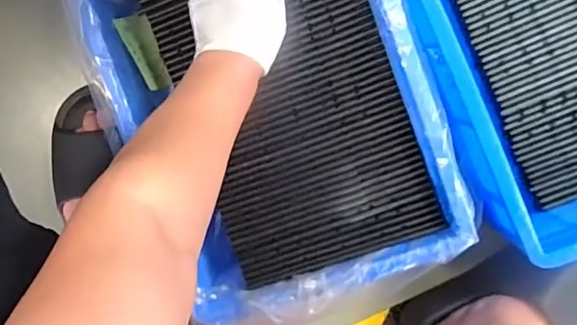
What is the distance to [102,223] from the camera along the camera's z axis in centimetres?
28.6

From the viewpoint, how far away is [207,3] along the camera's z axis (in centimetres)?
48.1

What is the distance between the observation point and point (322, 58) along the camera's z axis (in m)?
0.578

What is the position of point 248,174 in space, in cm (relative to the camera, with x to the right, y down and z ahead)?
(-4.7, 1.3, 59.4)

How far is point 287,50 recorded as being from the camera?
569 mm

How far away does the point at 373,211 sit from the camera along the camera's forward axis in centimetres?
61.4

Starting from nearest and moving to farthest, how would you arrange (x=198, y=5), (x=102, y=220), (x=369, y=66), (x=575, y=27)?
(x=102, y=220) < (x=198, y=5) < (x=369, y=66) < (x=575, y=27)

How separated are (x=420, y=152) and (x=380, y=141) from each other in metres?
0.041

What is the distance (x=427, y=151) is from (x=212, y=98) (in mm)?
270

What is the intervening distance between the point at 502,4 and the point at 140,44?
1.354 ft

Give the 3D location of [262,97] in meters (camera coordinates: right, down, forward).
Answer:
(-0.030, -0.070, 0.576)

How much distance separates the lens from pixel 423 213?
614 mm

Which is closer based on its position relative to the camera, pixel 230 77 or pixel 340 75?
pixel 230 77

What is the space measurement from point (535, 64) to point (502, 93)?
0.153 ft

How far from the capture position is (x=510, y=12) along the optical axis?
2.121 ft

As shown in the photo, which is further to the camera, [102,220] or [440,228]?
[440,228]

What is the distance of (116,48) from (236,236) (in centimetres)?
24.6

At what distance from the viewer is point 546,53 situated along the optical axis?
66.1 centimetres

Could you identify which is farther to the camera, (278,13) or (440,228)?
(440,228)

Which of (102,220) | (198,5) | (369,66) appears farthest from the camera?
(369,66)

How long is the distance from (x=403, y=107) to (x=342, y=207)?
0.413 ft

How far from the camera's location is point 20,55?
642 mm

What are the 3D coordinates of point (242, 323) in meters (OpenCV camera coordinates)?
(-0.053, 0.172, 0.588)
